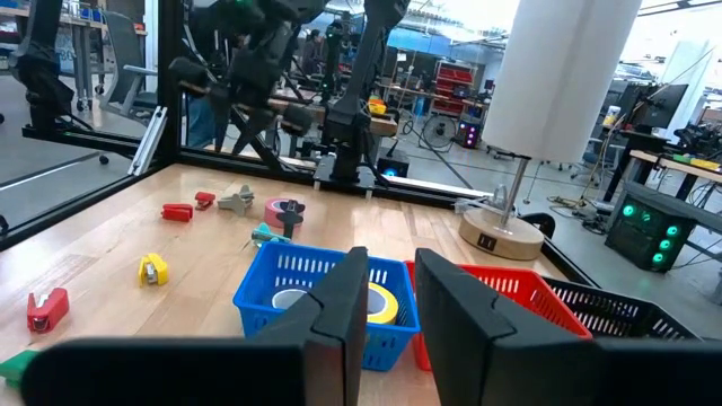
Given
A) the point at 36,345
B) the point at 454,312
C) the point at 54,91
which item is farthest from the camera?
the point at 54,91

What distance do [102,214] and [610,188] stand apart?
4.496 m

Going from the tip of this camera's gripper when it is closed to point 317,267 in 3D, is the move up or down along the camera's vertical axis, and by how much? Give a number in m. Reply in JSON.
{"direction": "down", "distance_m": 0.050}

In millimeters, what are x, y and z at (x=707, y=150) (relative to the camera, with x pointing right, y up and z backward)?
(2789, 423, -2899)

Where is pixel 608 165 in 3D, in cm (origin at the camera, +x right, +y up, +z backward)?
(300.5, 46.0, -436.7)

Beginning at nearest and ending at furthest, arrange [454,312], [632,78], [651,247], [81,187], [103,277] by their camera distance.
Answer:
[454,312] → [103,277] → [81,187] → [651,247] → [632,78]

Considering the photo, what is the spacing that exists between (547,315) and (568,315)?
2.8 cm

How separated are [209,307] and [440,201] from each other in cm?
53.9

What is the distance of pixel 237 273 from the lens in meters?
0.418

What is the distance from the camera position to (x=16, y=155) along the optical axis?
265.7 centimetres

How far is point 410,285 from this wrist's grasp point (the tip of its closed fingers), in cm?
25.4

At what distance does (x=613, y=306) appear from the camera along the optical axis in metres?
0.422

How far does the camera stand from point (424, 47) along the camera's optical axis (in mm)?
4024

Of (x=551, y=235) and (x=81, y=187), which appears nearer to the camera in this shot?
(x=551, y=235)

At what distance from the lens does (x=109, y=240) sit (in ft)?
1.420

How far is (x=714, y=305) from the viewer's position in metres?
2.543

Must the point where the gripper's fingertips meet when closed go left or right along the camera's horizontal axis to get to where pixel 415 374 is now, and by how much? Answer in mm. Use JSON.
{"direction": "right", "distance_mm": 39}

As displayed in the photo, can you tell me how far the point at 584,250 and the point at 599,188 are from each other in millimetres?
1733

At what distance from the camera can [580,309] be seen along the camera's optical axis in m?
0.422

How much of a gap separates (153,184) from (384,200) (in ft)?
1.387

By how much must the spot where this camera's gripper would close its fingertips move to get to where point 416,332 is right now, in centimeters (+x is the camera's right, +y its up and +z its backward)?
(3.6, -8.3, -18.1)

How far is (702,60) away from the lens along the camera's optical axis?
3340mm

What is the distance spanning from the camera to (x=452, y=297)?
0.247ft

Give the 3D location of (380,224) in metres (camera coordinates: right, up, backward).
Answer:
(0.038, -0.037, -0.628)

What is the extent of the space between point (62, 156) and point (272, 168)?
9.697 feet

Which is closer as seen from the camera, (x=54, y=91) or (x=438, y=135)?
(x=54, y=91)

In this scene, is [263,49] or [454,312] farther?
[263,49]
